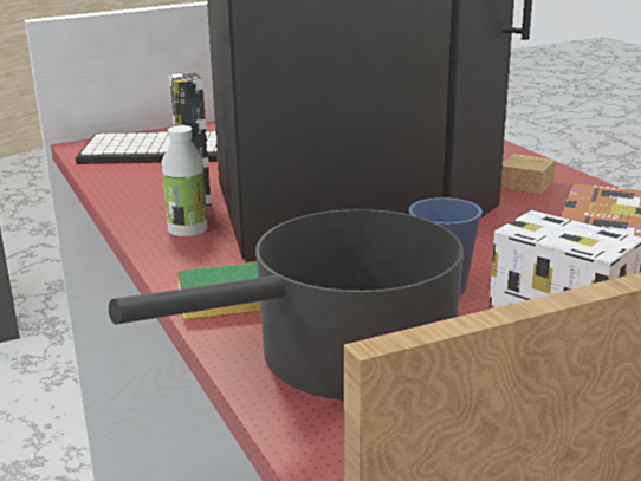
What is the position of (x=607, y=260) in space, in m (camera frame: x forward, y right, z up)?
(0.716, 0.223, -0.016)

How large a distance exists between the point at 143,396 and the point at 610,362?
56.31 inches

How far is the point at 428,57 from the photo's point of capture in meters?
1.074

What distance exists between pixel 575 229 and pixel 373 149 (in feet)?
1.237

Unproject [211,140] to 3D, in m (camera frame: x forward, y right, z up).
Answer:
(1.564, -0.191, 0.175)

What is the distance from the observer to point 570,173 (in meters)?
1.416

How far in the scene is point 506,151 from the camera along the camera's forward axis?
1521mm

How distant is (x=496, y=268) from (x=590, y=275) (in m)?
0.086

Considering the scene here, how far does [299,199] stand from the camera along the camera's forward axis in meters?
1.110

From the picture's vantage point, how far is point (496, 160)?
124.1 centimetres

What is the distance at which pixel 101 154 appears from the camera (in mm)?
1511

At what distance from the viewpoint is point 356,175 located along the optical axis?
3.652ft

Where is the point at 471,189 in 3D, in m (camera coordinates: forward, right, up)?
(1.195, 0.197, 0.066)

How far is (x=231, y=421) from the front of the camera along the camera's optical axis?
0.829m

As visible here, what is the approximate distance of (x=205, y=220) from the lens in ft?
4.008
